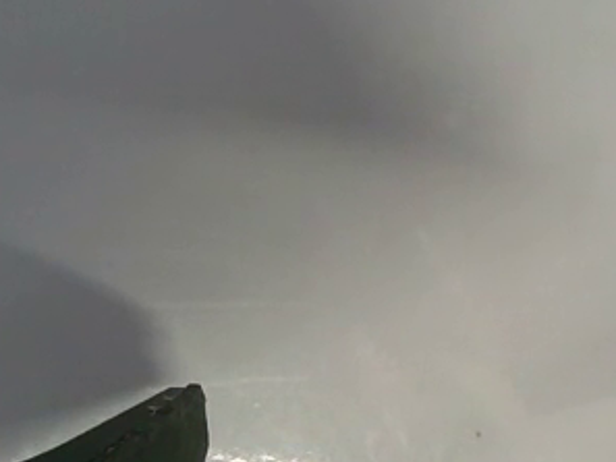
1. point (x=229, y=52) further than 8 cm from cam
yes
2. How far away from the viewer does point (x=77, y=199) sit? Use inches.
5.7 in
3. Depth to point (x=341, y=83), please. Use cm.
16.5 cm
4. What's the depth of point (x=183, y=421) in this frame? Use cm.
14.5 cm
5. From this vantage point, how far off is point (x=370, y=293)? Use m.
0.180 m
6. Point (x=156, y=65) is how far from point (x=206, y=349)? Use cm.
5.5 cm
